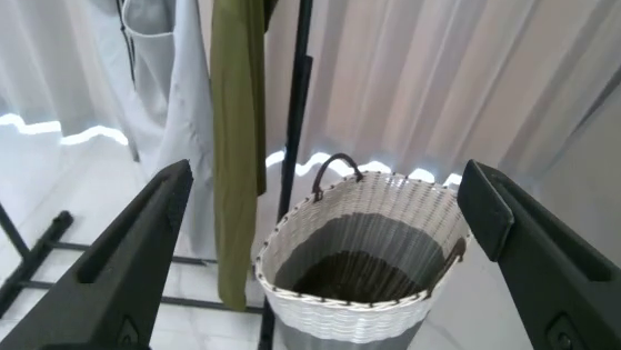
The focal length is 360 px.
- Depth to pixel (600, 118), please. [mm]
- 1225mm.
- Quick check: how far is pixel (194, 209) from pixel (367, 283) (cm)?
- Around 62.3cm, point to point.
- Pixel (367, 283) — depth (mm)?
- Pixel (367, 283) sits about 1078mm away.
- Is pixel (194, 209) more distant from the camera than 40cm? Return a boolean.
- true
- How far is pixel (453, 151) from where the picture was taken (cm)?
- Looks like 156.1cm.
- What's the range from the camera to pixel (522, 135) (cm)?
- 149.4cm from the camera.
